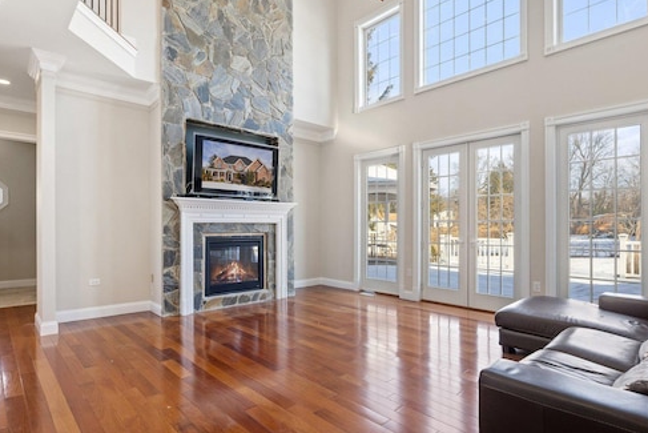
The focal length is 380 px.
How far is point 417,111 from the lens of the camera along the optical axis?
597 centimetres

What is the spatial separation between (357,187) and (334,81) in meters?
2.13

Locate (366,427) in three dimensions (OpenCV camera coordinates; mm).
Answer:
(250, 1234, 2189)

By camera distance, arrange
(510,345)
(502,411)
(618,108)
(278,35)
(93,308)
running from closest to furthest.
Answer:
(502,411), (510,345), (618,108), (93,308), (278,35)

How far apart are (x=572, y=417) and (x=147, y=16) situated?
5.87m

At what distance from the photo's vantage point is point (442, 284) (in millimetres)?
5617

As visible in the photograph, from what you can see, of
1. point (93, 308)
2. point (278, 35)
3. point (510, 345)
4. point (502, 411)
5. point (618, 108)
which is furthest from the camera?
point (278, 35)

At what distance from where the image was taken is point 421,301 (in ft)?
18.9

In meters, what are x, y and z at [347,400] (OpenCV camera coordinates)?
(0.16, 1.24, 2.53)

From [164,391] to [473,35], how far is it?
569cm

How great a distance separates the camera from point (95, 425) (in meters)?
2.24

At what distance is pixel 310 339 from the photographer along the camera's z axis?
12.9 ft

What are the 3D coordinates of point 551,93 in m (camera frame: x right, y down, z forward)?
(2.74, -1.46, 4.59)

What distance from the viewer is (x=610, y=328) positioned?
2.84 metres

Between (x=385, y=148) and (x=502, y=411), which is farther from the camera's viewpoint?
(x=385, y=148)

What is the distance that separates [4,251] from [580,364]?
9572mm

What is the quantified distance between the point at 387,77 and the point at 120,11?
4044 millimetres

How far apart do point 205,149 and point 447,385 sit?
4236 mm

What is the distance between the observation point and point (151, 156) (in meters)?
5.39

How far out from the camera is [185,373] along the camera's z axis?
3031 mm

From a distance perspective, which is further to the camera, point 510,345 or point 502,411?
point 510,345

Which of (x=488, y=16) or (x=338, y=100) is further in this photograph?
(x=338, y=100)

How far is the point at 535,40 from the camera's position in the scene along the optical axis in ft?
15.5
